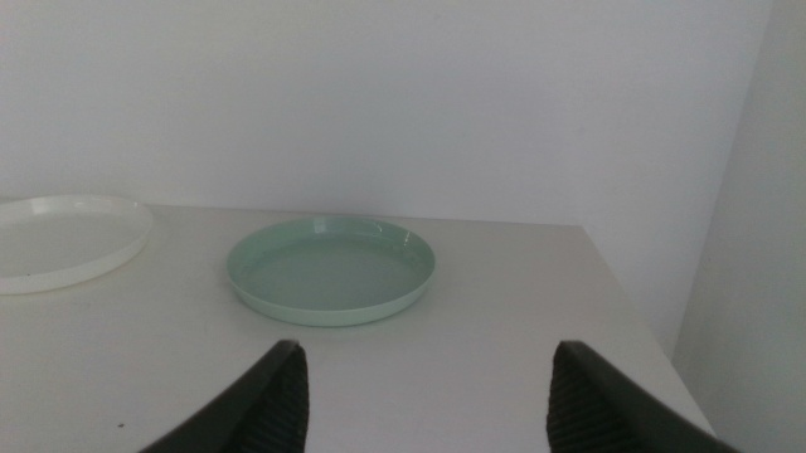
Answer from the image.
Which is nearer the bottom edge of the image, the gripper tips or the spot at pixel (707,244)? The gripper tips are closer to the bottom edge than the spot at pixel (707,244).
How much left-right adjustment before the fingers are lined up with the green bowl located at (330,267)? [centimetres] Close to 7.5 cm left.
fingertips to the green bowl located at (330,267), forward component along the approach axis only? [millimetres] About 392 mm along the axis.
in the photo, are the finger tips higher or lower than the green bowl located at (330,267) In the photo, the finger tips appear lower than the green bowl located at (330,267).
